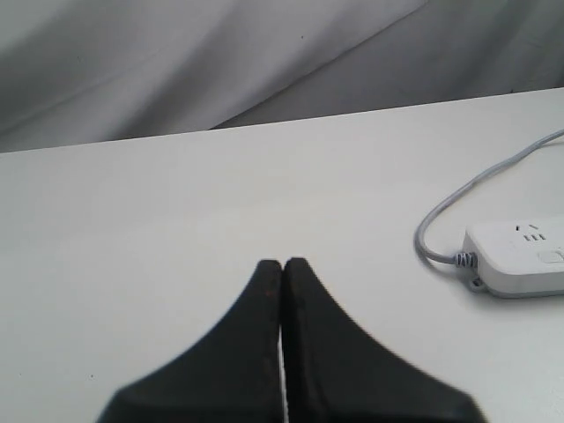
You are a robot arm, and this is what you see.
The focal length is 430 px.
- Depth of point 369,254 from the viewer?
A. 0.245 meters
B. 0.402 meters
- B
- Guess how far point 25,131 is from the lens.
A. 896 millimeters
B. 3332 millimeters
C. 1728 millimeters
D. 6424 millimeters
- A
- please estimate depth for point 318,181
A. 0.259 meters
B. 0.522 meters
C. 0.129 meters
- B
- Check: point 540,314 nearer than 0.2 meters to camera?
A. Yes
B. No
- B
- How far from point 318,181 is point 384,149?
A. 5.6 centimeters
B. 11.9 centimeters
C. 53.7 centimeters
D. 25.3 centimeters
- B
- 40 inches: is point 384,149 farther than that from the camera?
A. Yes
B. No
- B
